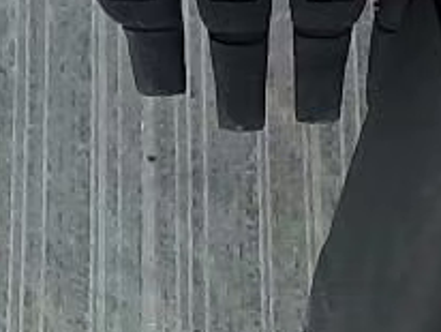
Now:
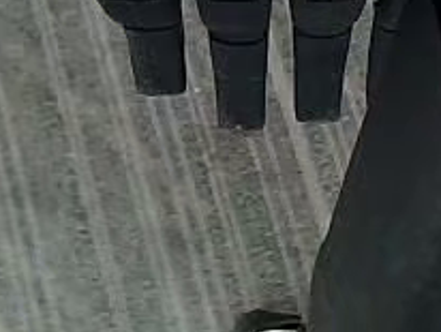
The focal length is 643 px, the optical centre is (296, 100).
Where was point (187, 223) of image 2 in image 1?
hidden
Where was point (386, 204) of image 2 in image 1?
on the gripper
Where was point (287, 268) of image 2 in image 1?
hidden
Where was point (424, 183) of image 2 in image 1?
on the gripper
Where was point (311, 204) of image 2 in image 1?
out of view
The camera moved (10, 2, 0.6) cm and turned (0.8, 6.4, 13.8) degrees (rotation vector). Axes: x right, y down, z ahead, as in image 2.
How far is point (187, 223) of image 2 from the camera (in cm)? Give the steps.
In image 1: hidden, so can't triangulate
Estimated depth ≈ 52.2 cm
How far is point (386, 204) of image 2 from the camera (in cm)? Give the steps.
In image 1: it moves with the camera, so can't triangulate
Estimated depth ≈ 7.3 cm
